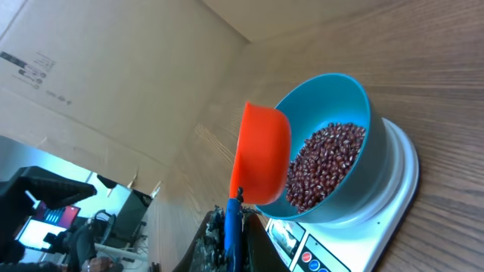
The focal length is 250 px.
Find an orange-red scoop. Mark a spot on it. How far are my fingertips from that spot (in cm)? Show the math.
Where the fingertips would meet: pixel (239, 225), depth ≈ 9.5 cm
Orange-red scoop: pixel (259, 172), depth ≈ 13.6 cm
Forward = object depth - fingertip depth = 13.6 - 9.5 = 4.1 cm
Right of the fingertips ≈ 1.1 cm
Down from the fingertips ≈ -1.4 cm
Total distance = √(forward² + right² + down²) = √(4.1² + 1.1² + (-1.4)²) = 4.5 cm
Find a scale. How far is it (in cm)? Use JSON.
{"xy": [338, 245], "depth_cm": 25.6}
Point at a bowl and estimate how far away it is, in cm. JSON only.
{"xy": [328, 100], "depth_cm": 30.1}
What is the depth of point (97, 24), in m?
0.82
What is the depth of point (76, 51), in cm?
82.8
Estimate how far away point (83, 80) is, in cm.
86.1
